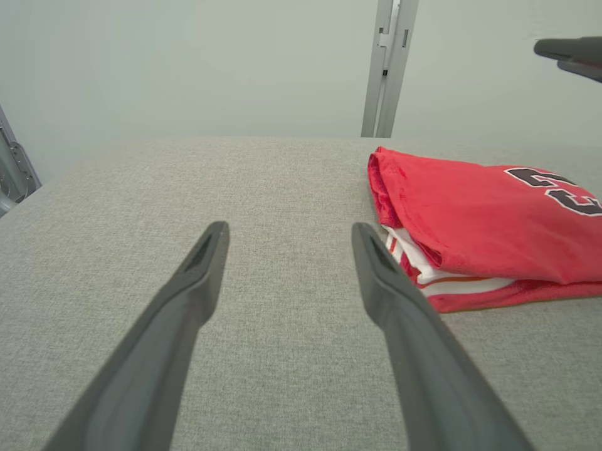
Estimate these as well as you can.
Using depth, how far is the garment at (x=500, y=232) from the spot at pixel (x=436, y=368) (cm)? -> I get 21.8cm.
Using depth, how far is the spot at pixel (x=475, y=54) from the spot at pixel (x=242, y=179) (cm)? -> I get 65.4cm.
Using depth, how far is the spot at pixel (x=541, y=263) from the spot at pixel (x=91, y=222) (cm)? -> I get 39.6cm.
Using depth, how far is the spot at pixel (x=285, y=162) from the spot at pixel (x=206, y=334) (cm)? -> I get 25.0cm.
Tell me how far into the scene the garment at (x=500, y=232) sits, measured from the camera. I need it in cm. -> 24.4cm, roughly.
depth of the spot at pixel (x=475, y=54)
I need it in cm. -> That's 68.7cm.
